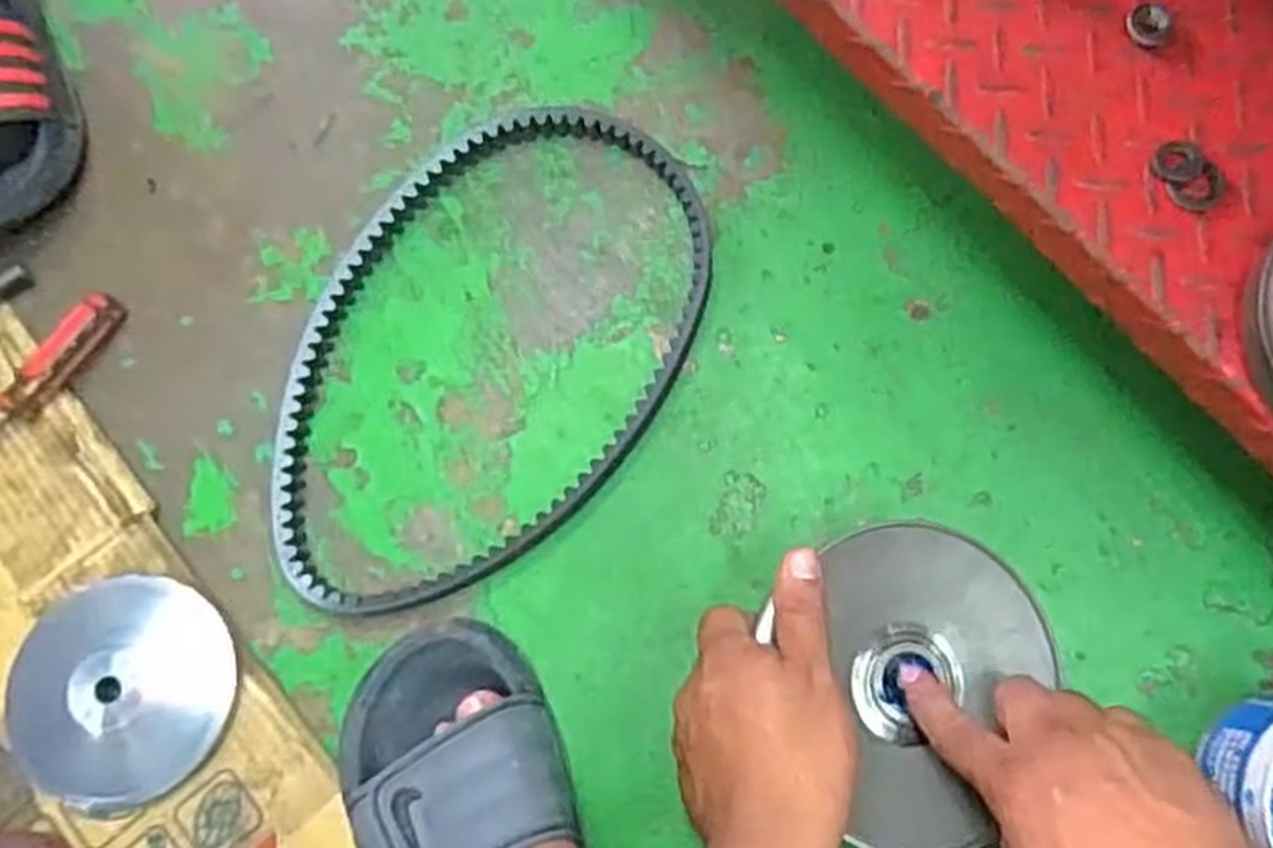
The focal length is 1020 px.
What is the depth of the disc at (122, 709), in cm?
56.9
